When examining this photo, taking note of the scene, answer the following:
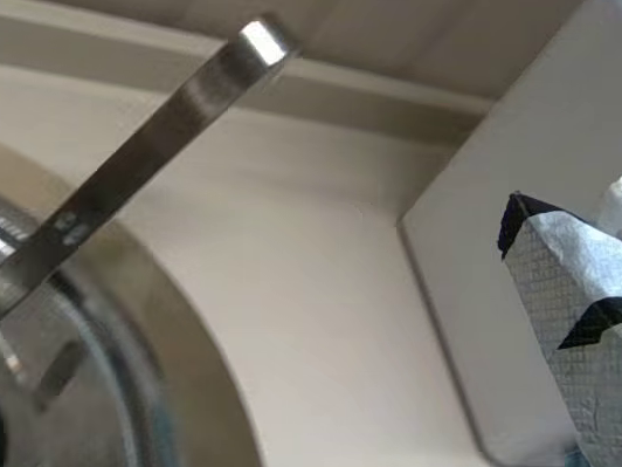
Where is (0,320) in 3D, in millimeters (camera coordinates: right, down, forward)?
(-108, 30, 247)

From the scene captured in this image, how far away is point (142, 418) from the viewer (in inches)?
10.13

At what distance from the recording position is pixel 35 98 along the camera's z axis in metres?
0.325

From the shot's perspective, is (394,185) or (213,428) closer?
(213,428)

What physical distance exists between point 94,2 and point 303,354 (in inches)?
7.52

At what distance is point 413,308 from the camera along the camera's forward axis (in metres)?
0.376

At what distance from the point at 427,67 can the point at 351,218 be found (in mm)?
122

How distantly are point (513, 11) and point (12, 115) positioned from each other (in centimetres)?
28.0

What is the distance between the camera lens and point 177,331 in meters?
0.288

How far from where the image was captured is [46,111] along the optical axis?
32.5 cm

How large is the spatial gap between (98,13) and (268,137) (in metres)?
0.105

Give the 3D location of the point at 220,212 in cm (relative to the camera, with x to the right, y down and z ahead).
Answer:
(-4.3, -1.0, 34.6)

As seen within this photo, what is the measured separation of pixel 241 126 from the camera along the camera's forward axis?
38.9 centimetres

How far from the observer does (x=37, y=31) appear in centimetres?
32.1

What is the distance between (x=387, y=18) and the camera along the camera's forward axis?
16.55 inches

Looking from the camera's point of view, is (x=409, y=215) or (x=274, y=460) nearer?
(x=274, y=460)

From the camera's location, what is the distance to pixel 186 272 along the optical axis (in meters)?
0.315

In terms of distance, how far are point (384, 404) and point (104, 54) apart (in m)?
0.202

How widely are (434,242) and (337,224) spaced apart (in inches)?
1.82

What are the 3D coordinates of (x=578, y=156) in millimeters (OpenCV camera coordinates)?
(97, -29, 307)
